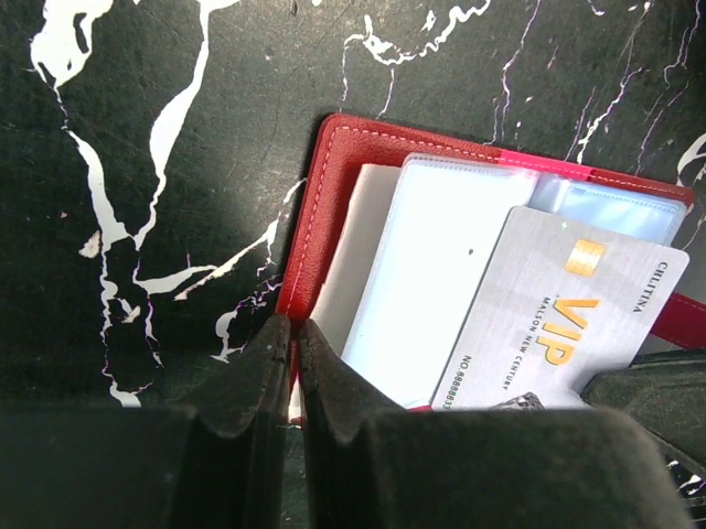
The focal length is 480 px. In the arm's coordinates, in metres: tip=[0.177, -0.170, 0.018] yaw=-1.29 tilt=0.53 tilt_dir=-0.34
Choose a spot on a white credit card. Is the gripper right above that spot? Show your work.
White credit card: at (578, 280)
Where the gripper would land: (287, 318)
Gap right in the image ≈ 0.092 m
Gap up in the image ≈ 0.011 m
Image right, in the arm's axes = (cos(yaw), sin(yaw)) = (cos(-1.29), sin(-1.29)) = (0.277, -0.961)
Image up, in the arm's axes = (-sin(yaw), cos(yaw)) = (0.961, 0.277)
Move = gap right × image right + gap up × image up = 0.092 × (0.277, -0.961) + 0.011 × (0.961, 0.277) = (0.036, -0.085) m
New position = tip + move = (0.177, -0.170) + (0.036, -0.085) = (0.213, -0.255) m
Distance to move = √(0.036² + (-0.085)²) = 0.092 m
Lined up (within 0.02 m)? 0.092 ≥ 0.02, so no
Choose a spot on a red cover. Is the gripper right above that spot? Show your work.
Red cover: at (357, 140)
Where the gripper would land: (287, 318)
Gap right in the image ≈ 0.019 m
Gap up in the image ≈ 0.056 m
Image right, in the arm's axes = (cos(yaw), sin(yaw)) = (cos(-1.29), sin(-1.29)) = (0.277, -0.961)
Image up, in the arm's axes = (-sin(yaw), cos(yaw)) = (0.961, 0.277)
Move = gap right × image right + gap up × image up = 0.019 × (0.277, -0.961) + 0.056 × (0.961, 0.277) = (0.059, -0.003) m
New position = tip + move = (0.177, -0.170) + (0.059, -0.003) = (0.236, -0.173) m
Distance to move = √(0.059² + (-0.003)²) = 0.059 m
Lined up (within 0.02 m)? 0.059 ≥ 0.02, so no
